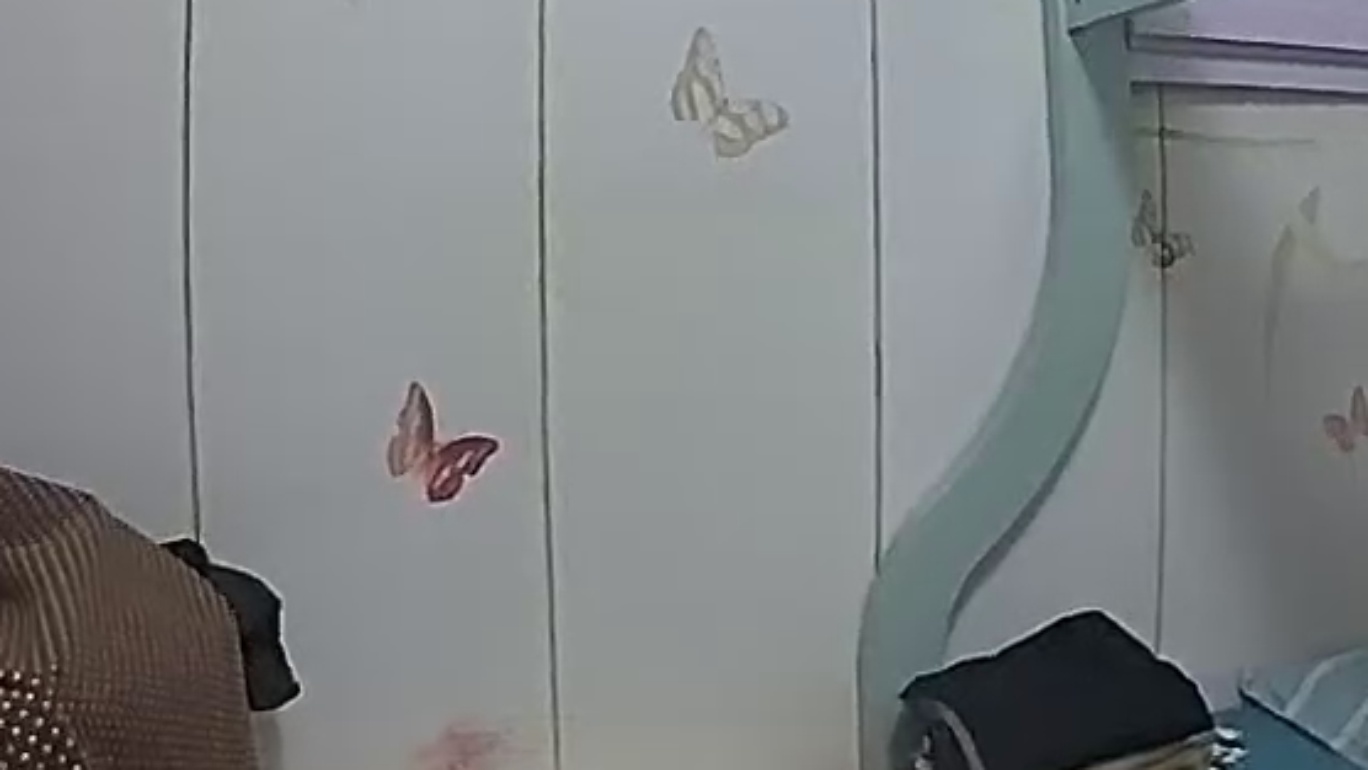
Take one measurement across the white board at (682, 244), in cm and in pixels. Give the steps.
Real size ≈ 39.7 cm
Edge pixels: (545, 247), (875, 242)
Size in the image = √((875 − 545)² + (247 − 242)²) = 330 px
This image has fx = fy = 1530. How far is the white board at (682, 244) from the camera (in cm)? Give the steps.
Depth = focal length × real size / size in the image = 1530 × 39.7 / 330 = 184.1 cm
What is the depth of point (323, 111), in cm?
163.1
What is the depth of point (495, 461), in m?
1.732
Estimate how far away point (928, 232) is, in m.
1.857
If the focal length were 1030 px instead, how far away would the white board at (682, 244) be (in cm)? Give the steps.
Depth = focal length × real size / size in the image = 1030 × 39.7 / 330 = 123.9 cm
